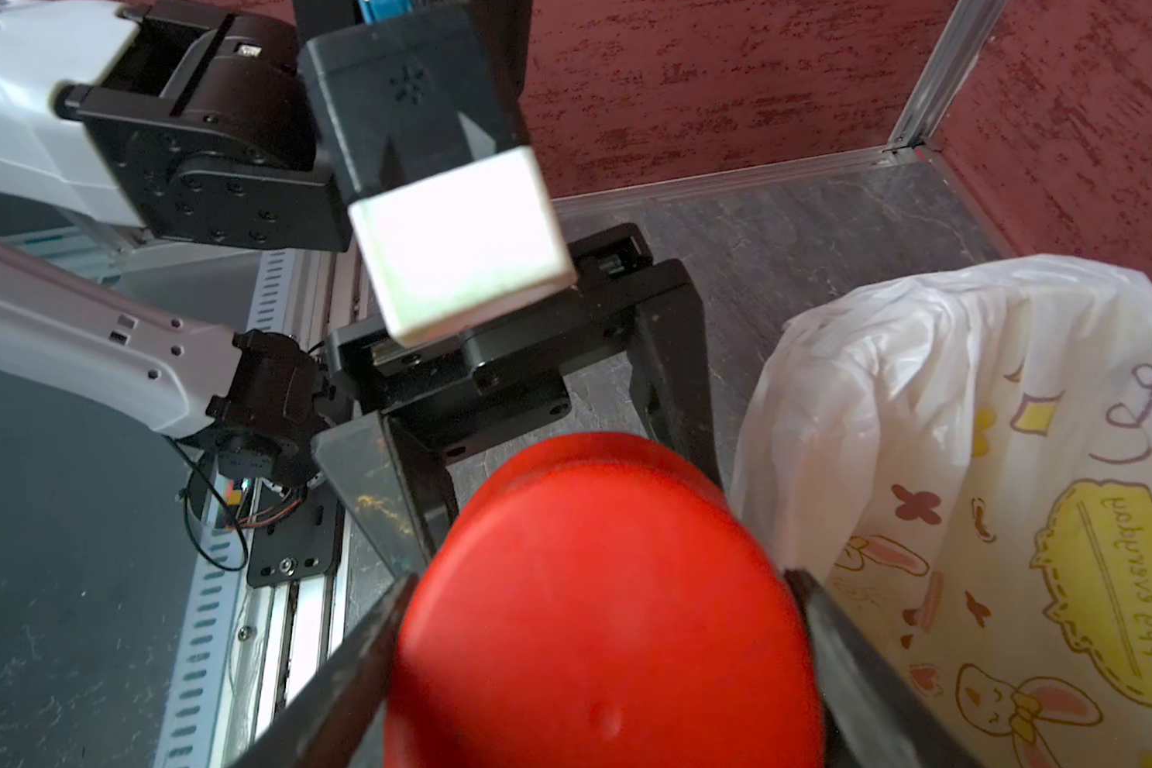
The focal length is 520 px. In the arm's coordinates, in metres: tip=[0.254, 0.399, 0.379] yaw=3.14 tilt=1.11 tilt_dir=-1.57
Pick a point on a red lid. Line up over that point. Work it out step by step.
Red lid: at (605, 646)
Where the gripper would land: (597, 610)
Offset right in the image ≈ 0.001 m
Offset up in the image ≈ -0.008 m
Image right, in the arm's axes = (cos(yaw), sin(yaw)) = (cos(3.14), sin(3.14)) = (-1.000, 0.002)
Image up, in the arm's axes = (-sin(yaw), cos(yaw)) = (-0.002, -1.000)
Move = offset right * image right + offset up * image up = 0.001 * (-1.000, 0.002) + (-0.008) * (-0.002, -1.000) = (-0.001, 0.008) m
New position = tip + move = (0.254, 0.399) + (-0.001, 0.008) = (0.253, 0.407) m
Length of the move = sqrt((-0.001)^2 + 0.008^2) = 0.008 m
Already lined up (within 0.02 m)? 0.008 < 0.02, so yes
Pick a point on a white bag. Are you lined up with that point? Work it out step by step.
White bag: at (1049, 479)
Where the gripper would land: (597, 610)
Offset right in the image ≈ 0.204 m
Offset up in the image ≈ 0.070 m
Image right, in the arm's axes = (cos(yaw), sin(yaw)) = (cos(3.14), sin(3.14)) = (-1.000, 0.002)
Image up, in the arm's axes = (-sin(yaw), cos(yaw)) = (-0.002, -1.000)
Move = offset right * image right + offset up * image up = 0.204 * (-1.000, 0.002) + 0.070 * (-0.002, -1.000) = (-0.204, -0.070) m
New position = tip + move = (0.254, 0.399) + (-0.204, -0.070) = (0.050, 0.329) m
Length of the move = sqrt((-0.204)^2 + (-0.070)^2) = 0.216 m
Lined up (within 0.02 m)? 0.216 >= 0.02, so no
